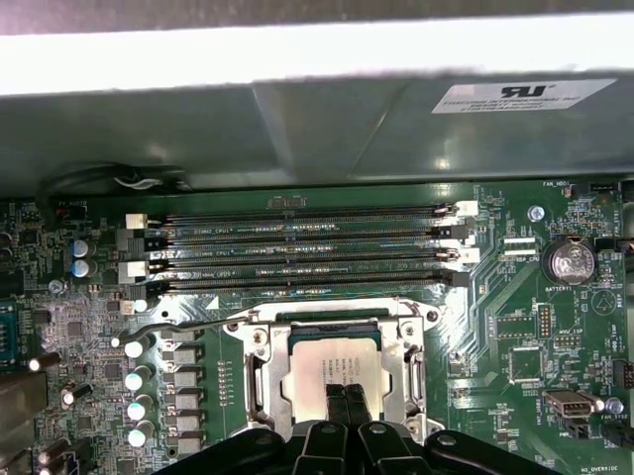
> Judge whether the cpu cover near (260, 370) lies more than 10 cm away from the camera. Reply YES or NO.
YES.
> How far away does the surface at (30, 258) sit from the point where this was shot?
18.3 cm from the camera.
> What is the distance between the camera and the green motherboard near (495, 297)?
The green motherboard near (495, 297) sits about 18.7 cm away.
